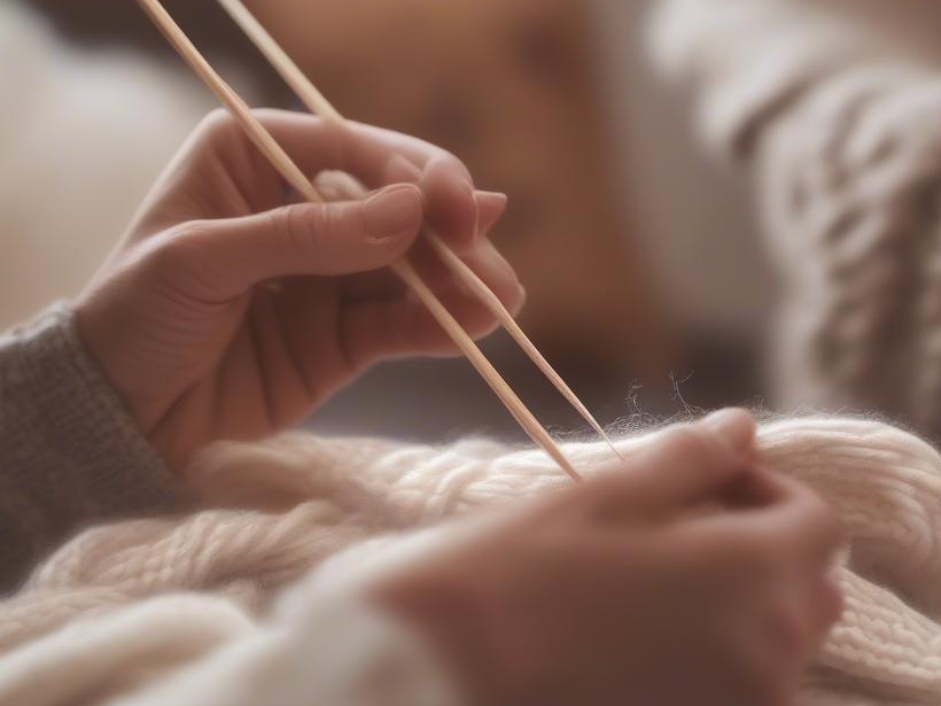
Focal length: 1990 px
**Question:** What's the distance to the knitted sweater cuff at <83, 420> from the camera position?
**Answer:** I'd estimate 61.3 centimetres.

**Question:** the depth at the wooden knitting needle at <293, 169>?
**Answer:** Somewhere near 58.5 centimetres.

